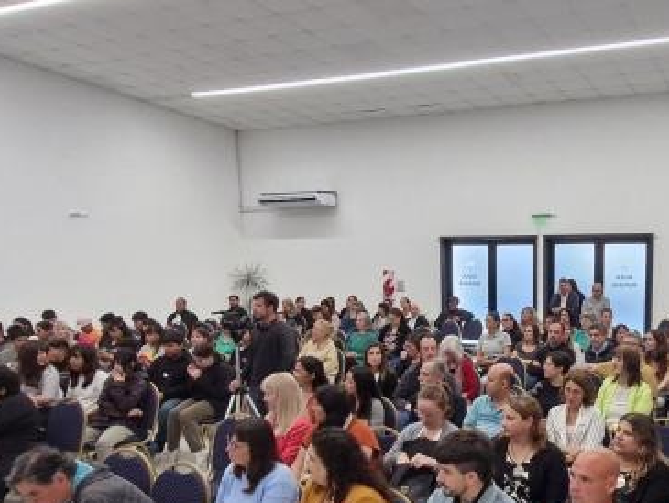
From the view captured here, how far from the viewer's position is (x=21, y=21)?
9.61 metres

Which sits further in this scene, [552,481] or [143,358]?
[143,358]

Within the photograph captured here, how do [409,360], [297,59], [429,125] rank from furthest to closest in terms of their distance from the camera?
[429,125]
[297,59]
[409,360]

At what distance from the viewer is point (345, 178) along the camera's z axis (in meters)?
13.7

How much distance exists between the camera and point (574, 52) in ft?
28.4

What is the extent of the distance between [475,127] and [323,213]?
3629 mm

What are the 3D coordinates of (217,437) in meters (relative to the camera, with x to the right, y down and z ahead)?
(-0.80, 1.39, 5.06)

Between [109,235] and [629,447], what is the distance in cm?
1097

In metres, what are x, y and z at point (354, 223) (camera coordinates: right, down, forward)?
(0.54, -0.48, 13.58)

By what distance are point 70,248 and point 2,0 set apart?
3969 mm

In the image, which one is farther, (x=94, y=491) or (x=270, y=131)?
(x=270, y=131)

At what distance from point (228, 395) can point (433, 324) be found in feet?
19.5

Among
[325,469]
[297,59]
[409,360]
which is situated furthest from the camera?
[297,59]

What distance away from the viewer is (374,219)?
1332 cm

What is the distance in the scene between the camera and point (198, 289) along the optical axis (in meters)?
14.0

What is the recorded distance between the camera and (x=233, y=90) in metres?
11.9

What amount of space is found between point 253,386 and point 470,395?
234 centimetres

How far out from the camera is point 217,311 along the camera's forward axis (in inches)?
559

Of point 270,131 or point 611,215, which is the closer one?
point 611,215

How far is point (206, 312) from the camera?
46.2 ft

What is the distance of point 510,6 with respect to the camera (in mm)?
7417

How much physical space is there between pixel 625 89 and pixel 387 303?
16.6ft

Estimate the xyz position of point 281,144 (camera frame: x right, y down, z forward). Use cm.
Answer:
(-84, -203, 1460)
